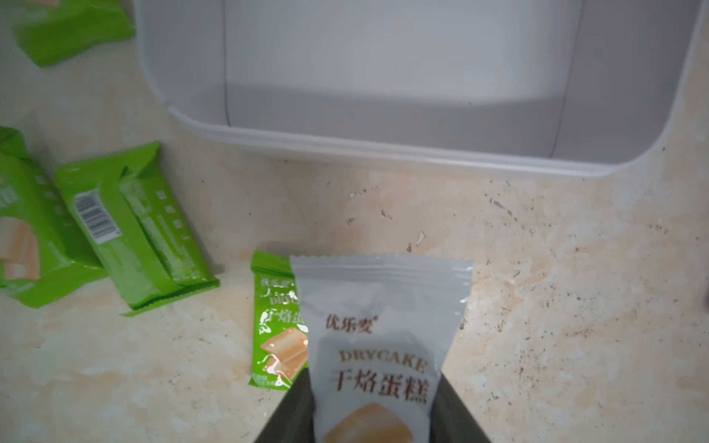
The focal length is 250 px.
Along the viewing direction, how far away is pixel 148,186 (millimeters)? 128 millimeters
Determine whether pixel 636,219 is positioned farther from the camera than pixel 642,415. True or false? false
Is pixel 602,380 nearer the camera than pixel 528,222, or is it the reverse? pixel 528,222
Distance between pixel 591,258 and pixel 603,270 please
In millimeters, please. 13 millimeters
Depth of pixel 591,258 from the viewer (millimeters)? 154 millimeters
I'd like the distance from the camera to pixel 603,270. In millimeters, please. 156 millimeters
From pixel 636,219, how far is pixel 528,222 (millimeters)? 69 millimeters
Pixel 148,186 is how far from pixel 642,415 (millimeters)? 350 millimeters
